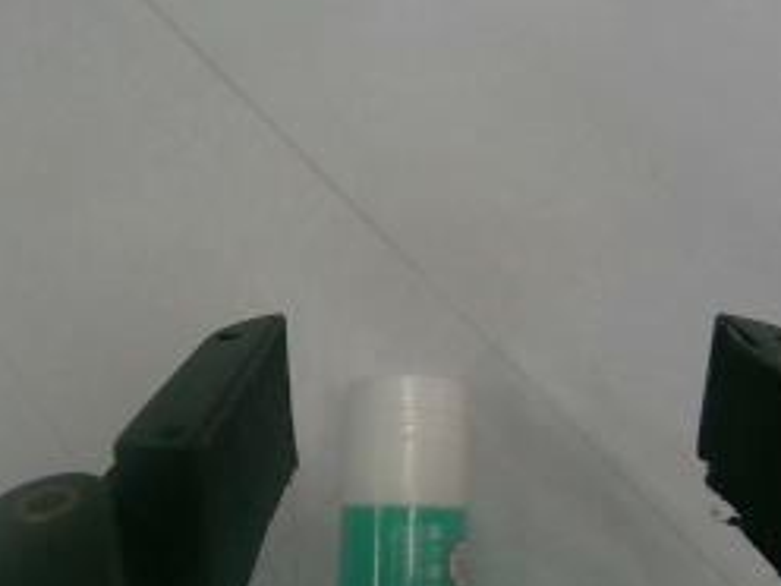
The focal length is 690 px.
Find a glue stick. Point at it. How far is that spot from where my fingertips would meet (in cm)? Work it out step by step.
Where the fingertips would meet: at (490, 364), depth ≈ 11.2 cm
Glue stick: at (401, 515), depth ≈ 12.7 cm
Forward = object depth - fingertip depth = 12.7 - 11.2 = 1.5 cm
Right of the fingertips ≈ -1.5 cm
Down from the fingertips ≈ 2.9 cm
Total distance = sqrt(forward^2 + right^2 + down^2) = sqrt(1.5^2 + (-1.5)^2 + 2.9^2) = 3.6 cm
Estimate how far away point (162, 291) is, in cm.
17.4
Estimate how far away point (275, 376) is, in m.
0.093
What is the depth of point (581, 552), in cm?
14.7
